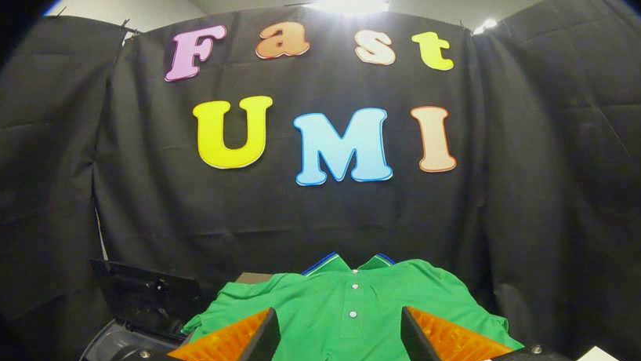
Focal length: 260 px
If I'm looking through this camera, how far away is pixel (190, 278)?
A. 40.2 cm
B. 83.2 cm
A. 40.2 cm
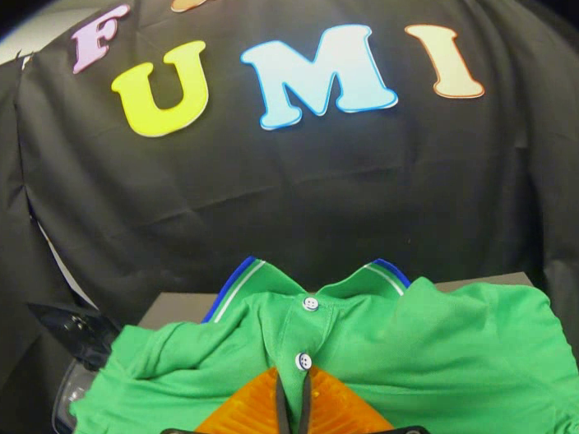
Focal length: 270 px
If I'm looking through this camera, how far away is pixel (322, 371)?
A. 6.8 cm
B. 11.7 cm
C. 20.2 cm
B. 11.7 cm
